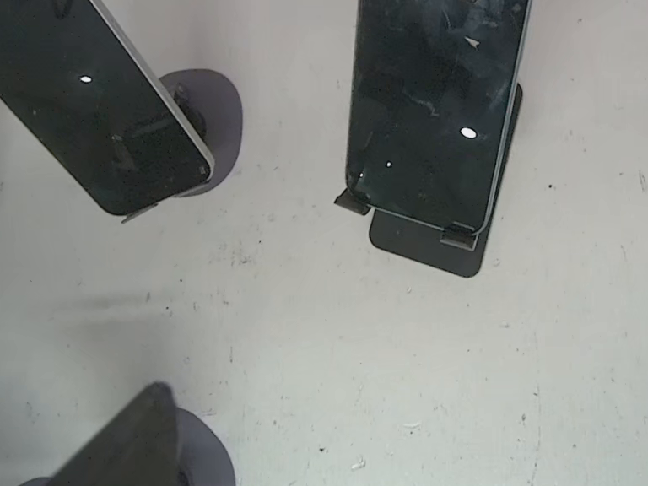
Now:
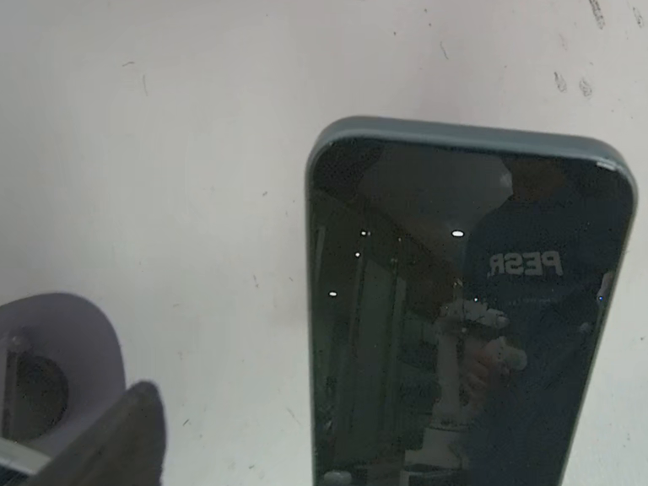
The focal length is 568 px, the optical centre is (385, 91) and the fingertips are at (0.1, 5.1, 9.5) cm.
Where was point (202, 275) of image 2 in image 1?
[303, 74]
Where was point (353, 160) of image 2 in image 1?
out of view
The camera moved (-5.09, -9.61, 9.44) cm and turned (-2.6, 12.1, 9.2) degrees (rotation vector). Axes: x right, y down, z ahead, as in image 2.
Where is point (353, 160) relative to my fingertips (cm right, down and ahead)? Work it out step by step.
Match in image 1: out of view, so can't triangulate
Depth ~ 12.5 cm
Right of the camera = (x - centre x) * depth / focal length = (353 - 385) * 12.5 / 568 = -0.7 cm
Down from the camera = (y - centre y) * depth / focal length = (160 - 91) * 12.5 / 568 = 1.5 cm
Offset = (right, down, depth) - fingertips = (-0.7, 1.5, 12.5) - (0.1, 5.1, 9.5) = (-0.8, -3.6, 3.0) cm
If I closed now, would that point be between the fingertips? no
